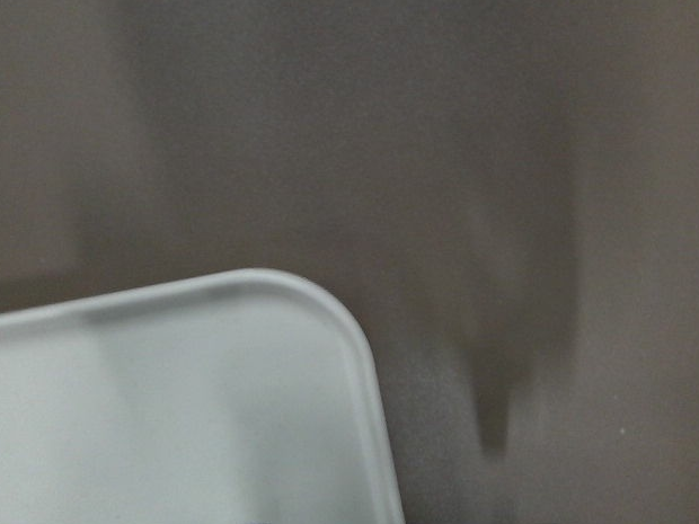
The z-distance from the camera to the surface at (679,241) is 159 mm.
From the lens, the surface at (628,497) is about 178 mm away.
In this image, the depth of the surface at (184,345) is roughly 166 mm.
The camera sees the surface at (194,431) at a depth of 173 mm.
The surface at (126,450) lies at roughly 174 mm from the camera.
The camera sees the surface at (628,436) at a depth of 173 mm.
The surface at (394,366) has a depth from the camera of 169 mm.
